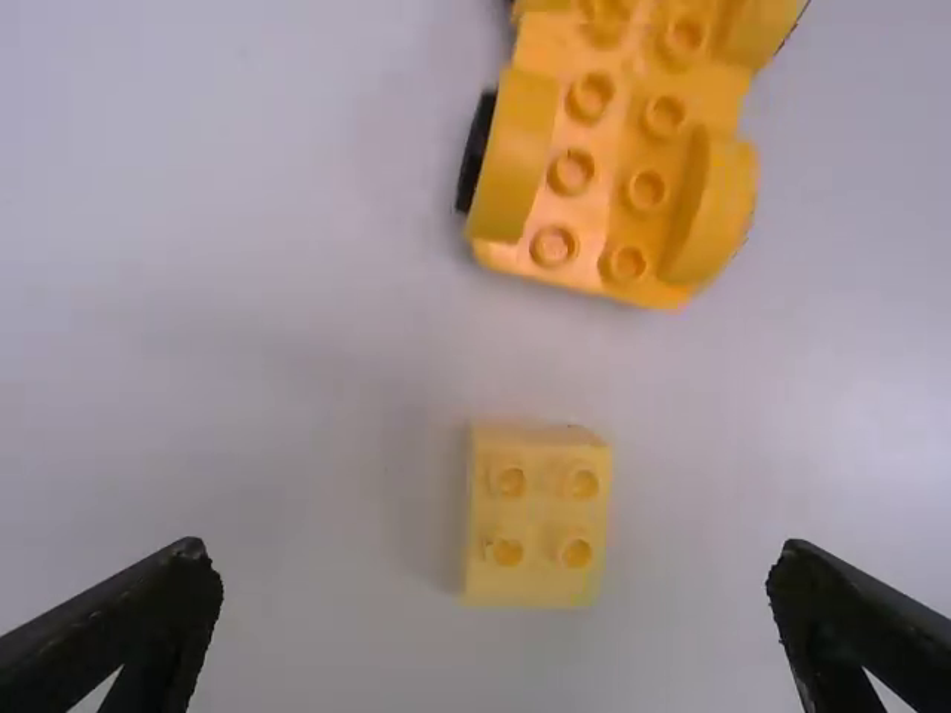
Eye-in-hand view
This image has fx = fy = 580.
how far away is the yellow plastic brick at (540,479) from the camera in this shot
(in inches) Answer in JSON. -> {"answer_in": 5.2}
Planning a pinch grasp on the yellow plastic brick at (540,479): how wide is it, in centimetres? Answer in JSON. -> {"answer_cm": 3.2}
